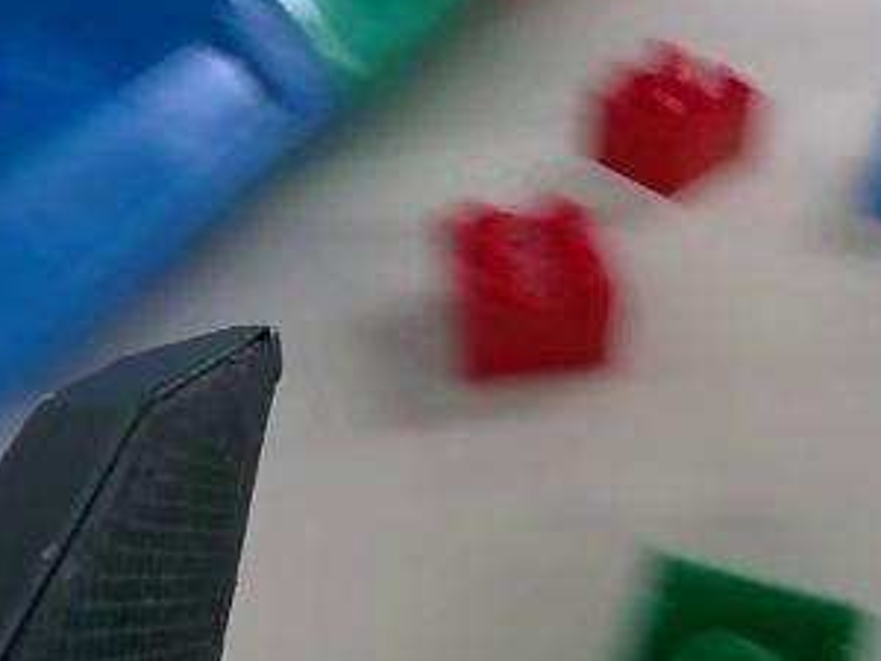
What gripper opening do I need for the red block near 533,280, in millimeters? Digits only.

29

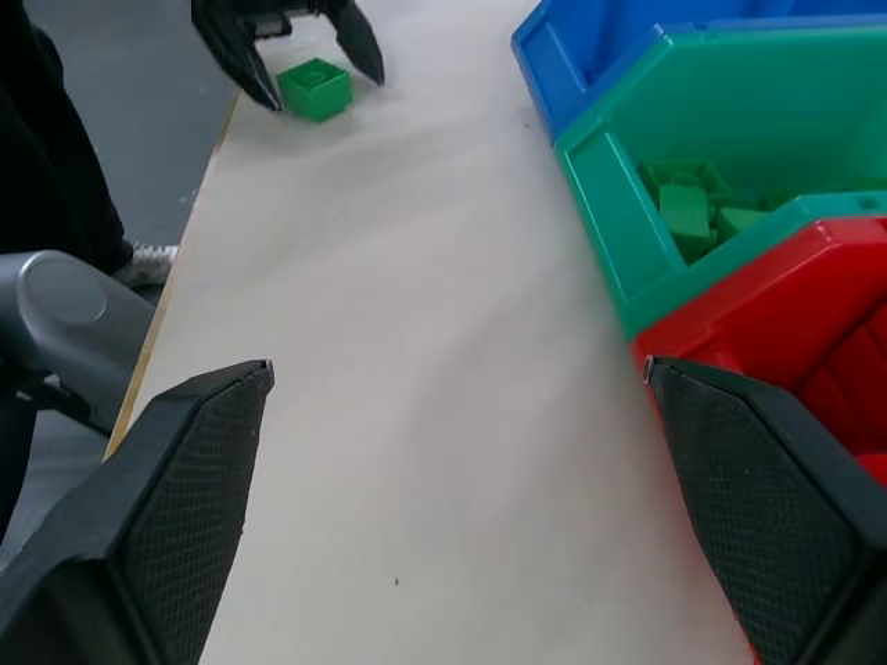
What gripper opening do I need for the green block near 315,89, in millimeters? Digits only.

43

